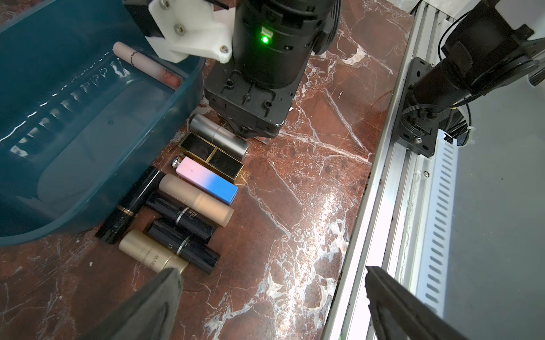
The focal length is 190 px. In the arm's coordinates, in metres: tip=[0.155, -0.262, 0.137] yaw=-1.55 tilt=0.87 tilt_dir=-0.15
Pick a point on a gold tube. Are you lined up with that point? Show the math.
Gold tube: at (150, 253)
Going straight down, the gripper lands at: (248, 262)
Offset right in the image ≈ -0.096 m
Offset up in the image ≈ 0.010 m
Image right, in the arm's axes = (cos(yaw), sin(yaw)) = (cos(-1.55), sin(-1.55)) = (0.021, -1.000)
Image up, in the arm's axes = (-sin(yaw), cos(yaw)) = (1.000, 0.021)
Move = offset right × image right + offset up × image up = -0.096 × (0.021, -1.000) + 0.010 × (1.000, 0.021) = (0.008, 0.096) m
Goal = tip + move = (0.155, -0.262) + (0.008, 0.096) = (0.163, -0.166) m
Distance to move = √(0.008² + 0.096²) = 0.096 m
Lined up (within 0.02 m)? 0.096 ≥ 0.02, so no
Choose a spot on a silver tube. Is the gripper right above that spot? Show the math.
Silver tube: at (218, 135)
Going straight down, the gripper lands at: (248, 262)
Offset right in the image ≈ -0.045 m
Offset up in the image ≈ 0.135 m
Image right, in the arm's axes = (cos(yaw), sin(yaw)) = (cos(-1.55), sin(-1.55)) = (0.021, -1.000)
Image up, in the arm's axes = (-sin(yaw), cos(yaw)) = (1.000, 0.021)
Move = offset right × image right + offset up × image up = -0.045 × (0.021, -1.000) + 0.135 × (1.000, 0.021) = (0.134, 0.048) m
Goal = tip + move = (0.155, -0.262) + (0.134, 0.048) = (0.289, -0.214) m
Distance to move = √(0.134² + 0.048²) = 0.142 m
Lined up (within 0.02 m)? 0.142 ≥ 0.02, so no
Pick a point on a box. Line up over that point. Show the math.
Box: at (74, 132)
Going straight down, the gripper lands at: (248, 262)
Offset right in the image ≈ -0.205 m
Offset up in the image ≈ 0.130 m
Image right, in the arm's axes = (cos(yaw), sin(yaw)) = (cos(-1.55), sin(-1.55)) = (0.021, -1.000)
Image up, in the arm's axes = (-sin(yaw), cos(yaw)) = (1.000, 0.021)
Move = offset right × image right + offset up × image up = -0.205 × (0.021, -1.000) + 0.130 × (1.000, 0.021) = (0.126, 0.208) m
Goal = tip + move = (0.155, -0.262) + (0.126, 0.208) = (0.281, -0.054) m
Distance to move = √(0.126² + 0.208²) = 0.243 m
Lined up before moving (within 0.02 m)? 0.243 ≥ 0.02, so no
